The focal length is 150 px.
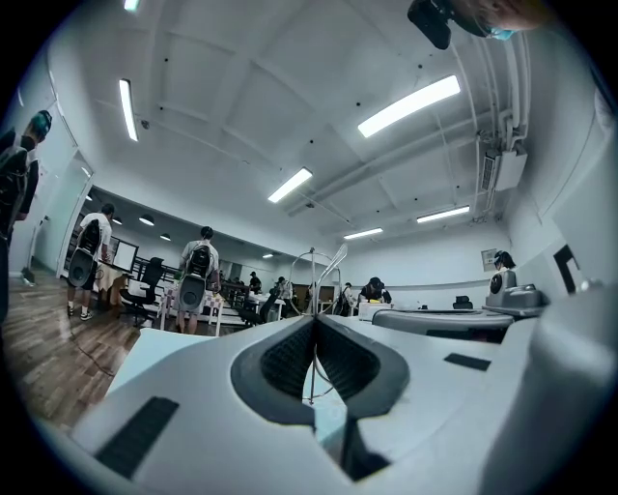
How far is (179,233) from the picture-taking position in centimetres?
439.5

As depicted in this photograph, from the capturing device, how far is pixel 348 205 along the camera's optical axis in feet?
12.399

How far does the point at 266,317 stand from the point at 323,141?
3500 millimetres

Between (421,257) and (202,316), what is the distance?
19.336ft

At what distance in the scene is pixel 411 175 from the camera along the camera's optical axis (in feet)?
7.987

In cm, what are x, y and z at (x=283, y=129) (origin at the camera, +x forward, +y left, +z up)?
(212.6, 47.1, 202.5)

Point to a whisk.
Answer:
(323,275)

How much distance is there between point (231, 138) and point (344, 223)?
12.640ft

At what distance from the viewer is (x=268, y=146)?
2479 millimetres

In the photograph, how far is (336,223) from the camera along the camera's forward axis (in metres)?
4.764

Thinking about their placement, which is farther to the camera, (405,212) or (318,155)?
(405,212)

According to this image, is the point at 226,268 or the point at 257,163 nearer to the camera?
the point at 257,163

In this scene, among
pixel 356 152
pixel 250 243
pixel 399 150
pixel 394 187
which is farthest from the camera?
pixel 250 243

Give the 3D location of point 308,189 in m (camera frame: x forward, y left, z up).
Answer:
(3.513, 0.048, 1.383)

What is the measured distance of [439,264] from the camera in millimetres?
3366

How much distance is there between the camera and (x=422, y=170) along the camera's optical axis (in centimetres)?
225.1

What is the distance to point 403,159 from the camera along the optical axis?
6.727 feet

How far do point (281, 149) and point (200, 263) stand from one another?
2455 mm
